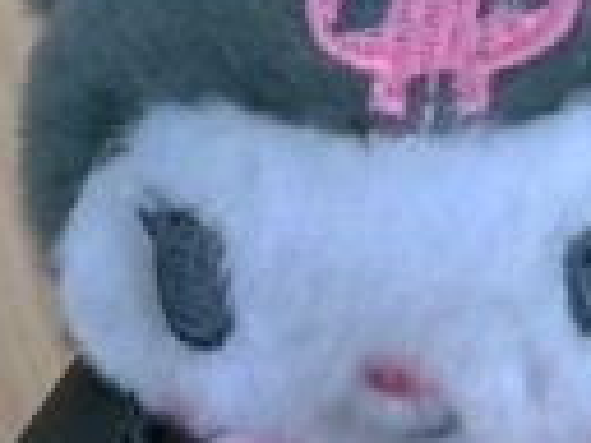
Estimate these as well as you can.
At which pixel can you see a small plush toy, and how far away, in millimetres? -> (454, 362), 72 mm
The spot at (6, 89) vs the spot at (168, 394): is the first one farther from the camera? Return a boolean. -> true
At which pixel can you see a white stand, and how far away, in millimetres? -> not in the image
